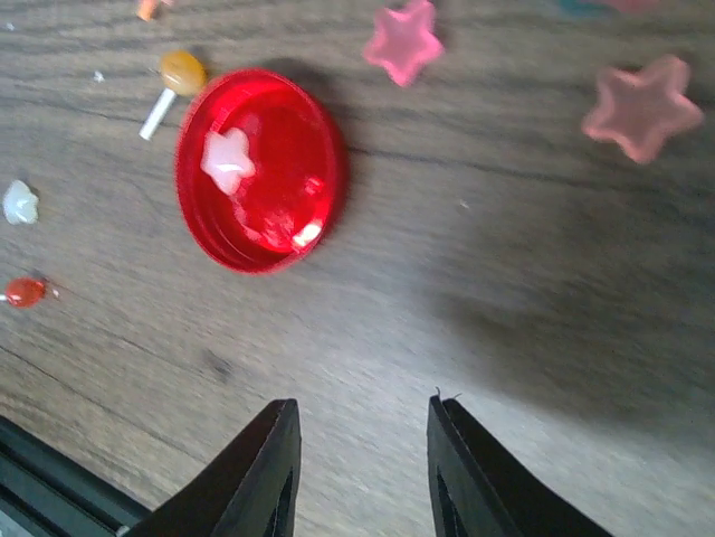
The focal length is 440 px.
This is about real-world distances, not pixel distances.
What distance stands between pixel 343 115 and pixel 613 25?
0.244 feet

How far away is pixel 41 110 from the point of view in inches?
8.06

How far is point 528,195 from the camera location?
11.6 cm

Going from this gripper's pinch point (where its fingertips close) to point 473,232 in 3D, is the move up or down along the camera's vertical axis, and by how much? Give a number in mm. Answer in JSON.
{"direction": "up", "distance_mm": 45}

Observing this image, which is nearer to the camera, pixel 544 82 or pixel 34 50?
pixel 544 82

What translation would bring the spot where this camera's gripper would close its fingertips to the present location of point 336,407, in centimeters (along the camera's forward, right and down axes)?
(5.7, -0.8, 1.4)

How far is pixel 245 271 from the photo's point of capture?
0.480 ft

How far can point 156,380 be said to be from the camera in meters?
0.193

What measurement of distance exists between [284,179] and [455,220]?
0.194 feet

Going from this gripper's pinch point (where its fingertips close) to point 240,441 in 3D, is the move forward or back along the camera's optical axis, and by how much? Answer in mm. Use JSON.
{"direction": "back", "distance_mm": 22}

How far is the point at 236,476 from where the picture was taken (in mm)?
63

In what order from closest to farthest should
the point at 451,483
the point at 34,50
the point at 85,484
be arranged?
the point at 451,483 → the point at 34,50 → the point at 85,484

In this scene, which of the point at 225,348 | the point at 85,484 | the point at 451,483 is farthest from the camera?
the point at 85,484

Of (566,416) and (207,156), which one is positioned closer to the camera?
(566,416)

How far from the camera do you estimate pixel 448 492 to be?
0.274ft

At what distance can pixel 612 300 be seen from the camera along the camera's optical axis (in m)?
0.110

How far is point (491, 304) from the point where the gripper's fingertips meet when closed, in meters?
0.053

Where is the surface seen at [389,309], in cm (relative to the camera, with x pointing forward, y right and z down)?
(13.8, 1.1, 1.3)

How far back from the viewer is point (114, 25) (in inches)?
6.94

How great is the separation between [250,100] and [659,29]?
0.115 meters

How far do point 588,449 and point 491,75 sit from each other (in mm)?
104

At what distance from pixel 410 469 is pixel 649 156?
113 millimetres

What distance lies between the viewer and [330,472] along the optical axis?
157 mm

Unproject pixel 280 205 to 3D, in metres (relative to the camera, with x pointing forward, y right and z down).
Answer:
(0.150, -0.025, -0.022)

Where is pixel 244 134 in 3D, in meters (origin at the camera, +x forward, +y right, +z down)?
(0.150, -0.038, -0.046)

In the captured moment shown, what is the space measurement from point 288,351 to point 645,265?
0.113 metres
